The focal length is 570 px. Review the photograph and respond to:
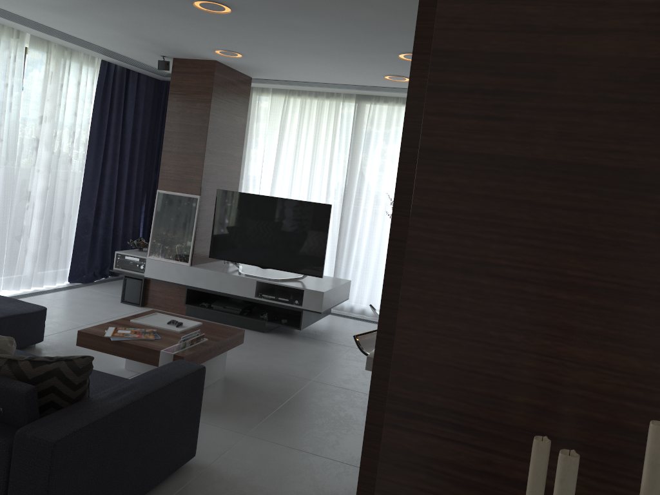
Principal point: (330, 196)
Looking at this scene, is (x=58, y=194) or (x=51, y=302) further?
(x=58, y=194)

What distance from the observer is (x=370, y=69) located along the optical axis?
5.16 meters

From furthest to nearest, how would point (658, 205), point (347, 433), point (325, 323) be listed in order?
point (325, 323)
point (347, 433)
point (658, 205)

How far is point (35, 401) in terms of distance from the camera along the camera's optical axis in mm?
2101

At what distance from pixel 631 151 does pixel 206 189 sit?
5340 mm

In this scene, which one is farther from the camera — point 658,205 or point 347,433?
point 347,433

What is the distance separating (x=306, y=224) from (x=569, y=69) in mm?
4819

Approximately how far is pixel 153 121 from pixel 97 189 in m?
1.32

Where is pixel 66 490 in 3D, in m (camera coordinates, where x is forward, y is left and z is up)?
(2.02, 0.93, -1.04)

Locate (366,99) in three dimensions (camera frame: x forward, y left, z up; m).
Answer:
(6.66, -0.43, 1.14)

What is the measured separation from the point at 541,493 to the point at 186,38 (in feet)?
15.9

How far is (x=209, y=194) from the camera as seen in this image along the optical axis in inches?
229

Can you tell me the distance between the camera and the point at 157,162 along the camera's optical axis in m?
7.48

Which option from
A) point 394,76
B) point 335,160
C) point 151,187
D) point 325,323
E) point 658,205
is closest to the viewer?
point 658,205

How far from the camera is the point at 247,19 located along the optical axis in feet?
13.0

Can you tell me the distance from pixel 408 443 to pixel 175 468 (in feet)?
7.79

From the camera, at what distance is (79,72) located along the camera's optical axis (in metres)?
6.14

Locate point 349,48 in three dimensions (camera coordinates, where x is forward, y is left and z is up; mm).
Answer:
(4458, -154, 1159)

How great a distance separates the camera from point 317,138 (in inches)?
269

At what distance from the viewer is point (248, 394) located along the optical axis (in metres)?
3.86

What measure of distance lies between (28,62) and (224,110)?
1.93 meters

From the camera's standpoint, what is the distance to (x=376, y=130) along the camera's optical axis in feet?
21.6

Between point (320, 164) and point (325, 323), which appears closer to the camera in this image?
point (325, 323)
